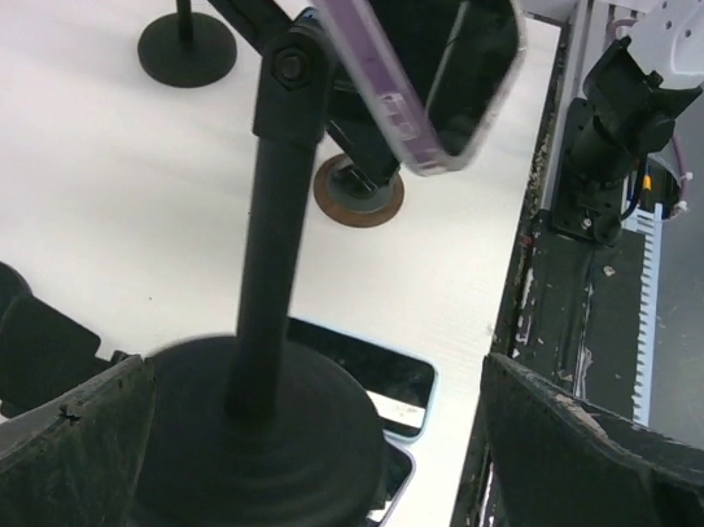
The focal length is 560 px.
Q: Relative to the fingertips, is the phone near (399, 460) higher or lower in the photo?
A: lower
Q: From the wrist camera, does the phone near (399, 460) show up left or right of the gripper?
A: right
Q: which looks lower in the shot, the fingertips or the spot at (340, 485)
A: the spot at (340, 485)
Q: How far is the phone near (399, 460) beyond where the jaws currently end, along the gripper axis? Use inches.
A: 3.9
